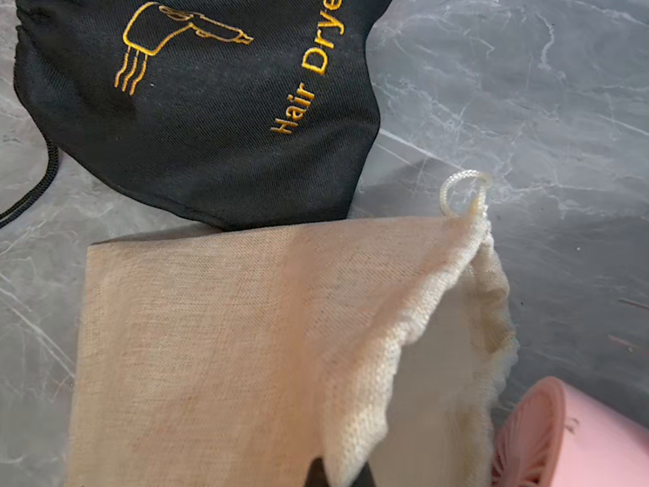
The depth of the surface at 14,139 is 32.1 centimeters.
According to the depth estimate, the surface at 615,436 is 11.2 centimeters from the camera.
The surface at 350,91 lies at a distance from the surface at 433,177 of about 6.9 centimeters.
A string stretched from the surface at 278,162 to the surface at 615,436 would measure 19.7 centimeters.
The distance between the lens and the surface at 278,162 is 25.3 centimeters.
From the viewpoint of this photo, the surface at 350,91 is 23.2 centimeters away.
